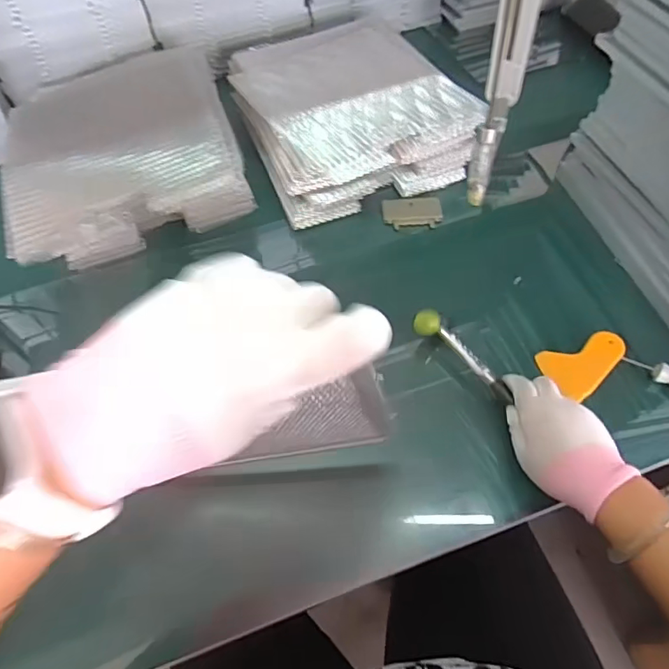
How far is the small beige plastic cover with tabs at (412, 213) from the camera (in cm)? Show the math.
Endpoints: (382, 215), (442, 211)
Real size ≈ 9.0 cm
Size in the image = √((442 − 382)² + (215 − 211)²) = 60 px
Focal length ≈ 500 px
Depth = focal length × real size ÷ size in the image = 500 × 9.0 ÷ 60 = 75.0 cm
